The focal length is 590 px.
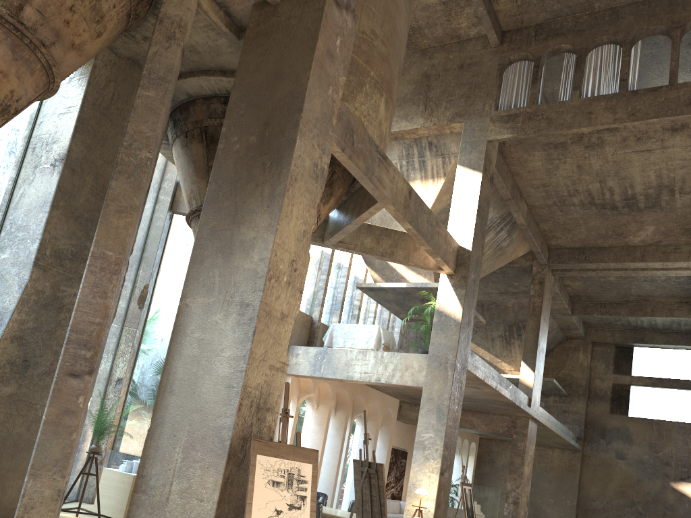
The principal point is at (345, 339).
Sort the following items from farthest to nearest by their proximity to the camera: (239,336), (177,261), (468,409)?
1. (177,261)
2. (468,409)
3. (239,336)

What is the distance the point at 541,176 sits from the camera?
15.0 meters

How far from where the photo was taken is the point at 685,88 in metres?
11.1

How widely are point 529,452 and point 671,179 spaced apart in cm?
861

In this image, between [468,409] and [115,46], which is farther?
[468,409]

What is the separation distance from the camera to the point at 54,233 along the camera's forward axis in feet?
24.8

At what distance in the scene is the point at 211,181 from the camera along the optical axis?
6442mm

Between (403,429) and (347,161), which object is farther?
(403,429)

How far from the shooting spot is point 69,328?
5.72 metres

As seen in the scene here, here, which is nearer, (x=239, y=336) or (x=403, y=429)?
(x=239, y=336)

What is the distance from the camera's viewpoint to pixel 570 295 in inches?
908

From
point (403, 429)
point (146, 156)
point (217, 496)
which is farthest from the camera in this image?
point (403, 429)

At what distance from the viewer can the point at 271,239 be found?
227 inches

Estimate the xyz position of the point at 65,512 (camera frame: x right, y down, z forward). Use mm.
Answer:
(-4275, 2641, 9042)

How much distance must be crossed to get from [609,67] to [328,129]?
28.8ft

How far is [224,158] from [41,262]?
9.34ft

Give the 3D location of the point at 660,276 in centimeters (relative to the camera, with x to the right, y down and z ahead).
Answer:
(1046, -209, 1970)

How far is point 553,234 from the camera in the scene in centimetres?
1808

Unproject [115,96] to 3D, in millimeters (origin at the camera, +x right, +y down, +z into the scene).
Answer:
(-3182, -3368, 8213)

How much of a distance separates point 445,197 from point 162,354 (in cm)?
4236

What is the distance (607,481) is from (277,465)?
2349cm

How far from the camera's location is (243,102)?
653 cm

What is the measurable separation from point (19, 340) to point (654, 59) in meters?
17.1
